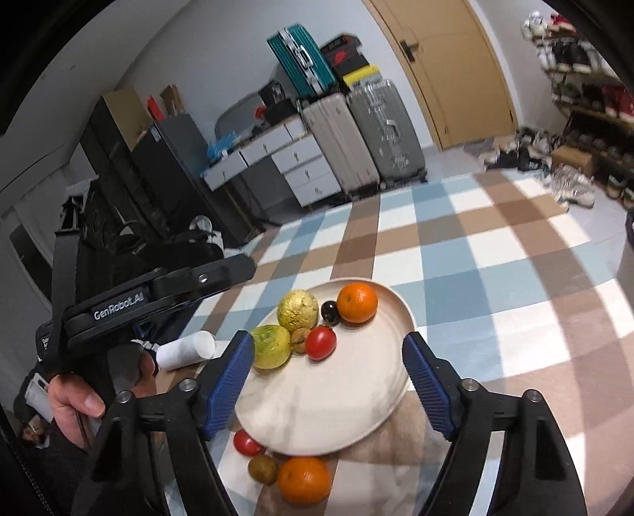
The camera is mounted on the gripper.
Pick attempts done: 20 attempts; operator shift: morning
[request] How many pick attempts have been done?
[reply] 20 attempts
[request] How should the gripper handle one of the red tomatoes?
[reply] Grip it gently to avoid squashing it.
[request] What depth does the camera see the white roll at pixel (186, 349) at in cm? Return JSON.
[reply] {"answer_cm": 32.1}
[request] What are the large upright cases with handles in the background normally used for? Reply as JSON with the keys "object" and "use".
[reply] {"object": "suitcase", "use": "carrying clothes and belongings when travelling"}
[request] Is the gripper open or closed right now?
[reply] It is open.
